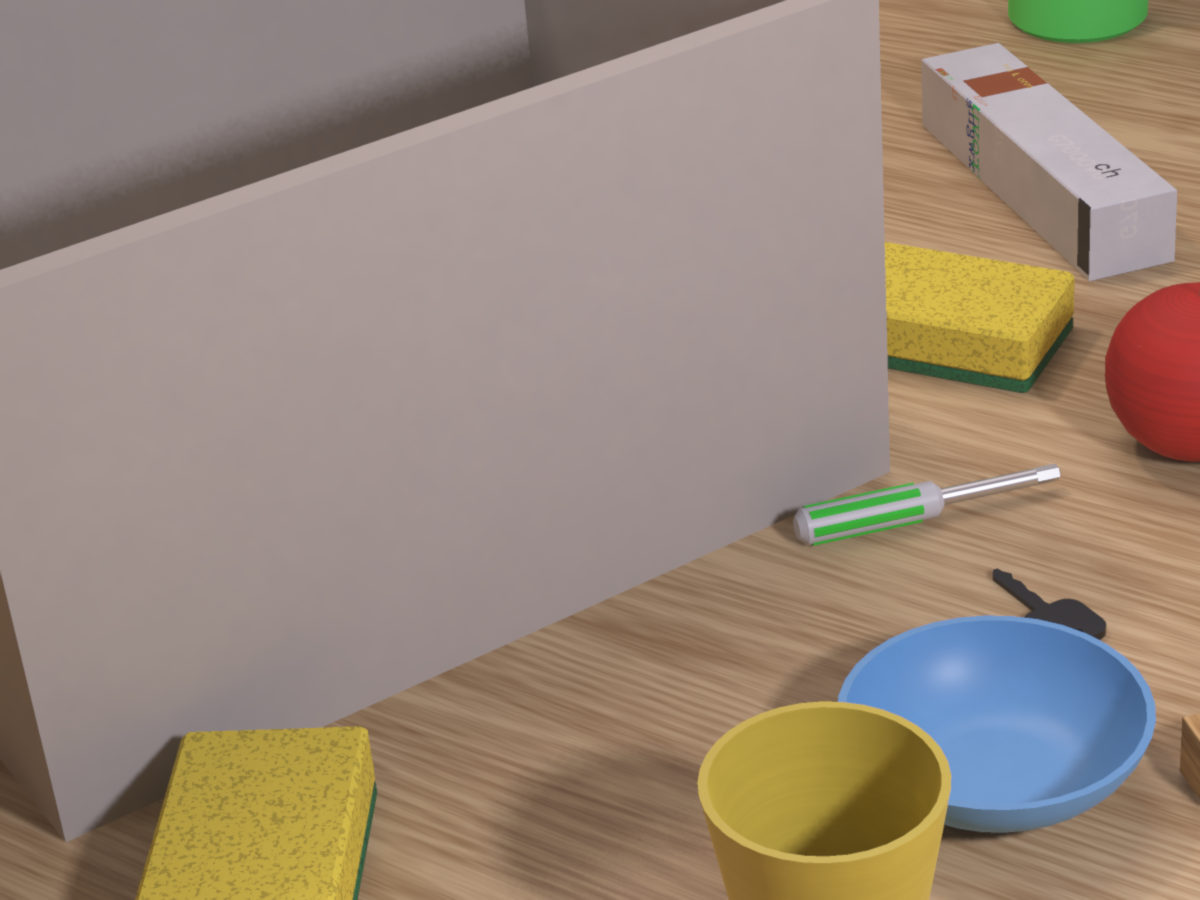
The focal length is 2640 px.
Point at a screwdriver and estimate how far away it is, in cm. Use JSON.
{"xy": [902, 505], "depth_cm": 107.4}
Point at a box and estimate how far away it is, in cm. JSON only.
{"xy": [1049, 162], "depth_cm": 126.7}
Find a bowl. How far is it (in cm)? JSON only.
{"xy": [1014, 714], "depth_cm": 96.5}
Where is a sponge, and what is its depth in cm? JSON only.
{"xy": [974, 317], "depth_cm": 116.6}
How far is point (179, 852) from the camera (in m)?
0.896
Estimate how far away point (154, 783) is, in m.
0.966
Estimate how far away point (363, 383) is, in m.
0.944
